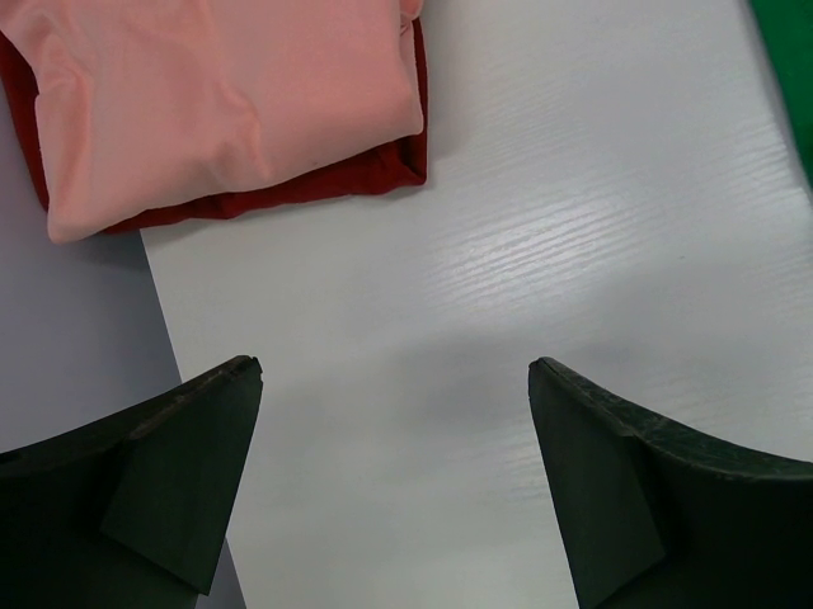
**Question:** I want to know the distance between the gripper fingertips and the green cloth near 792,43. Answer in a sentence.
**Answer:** Distance is 19.0cm.

